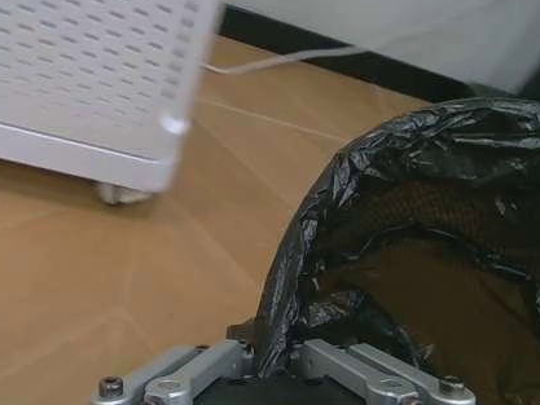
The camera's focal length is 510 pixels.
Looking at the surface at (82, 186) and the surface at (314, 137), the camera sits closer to the surface at (82, 186).
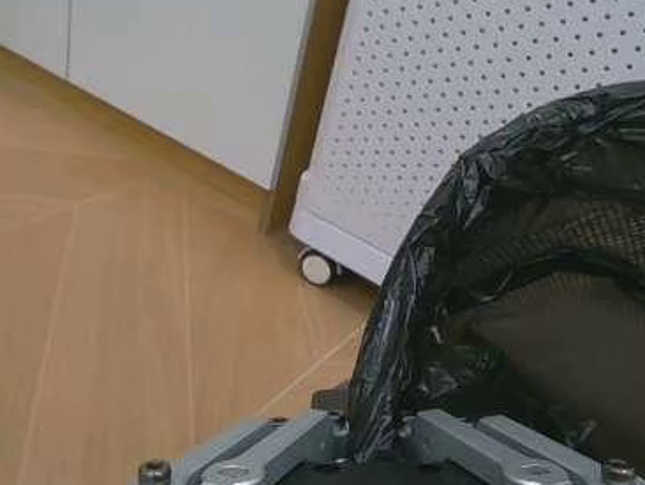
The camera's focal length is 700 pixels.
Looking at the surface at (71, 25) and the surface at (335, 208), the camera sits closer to the surface at (335, 208).
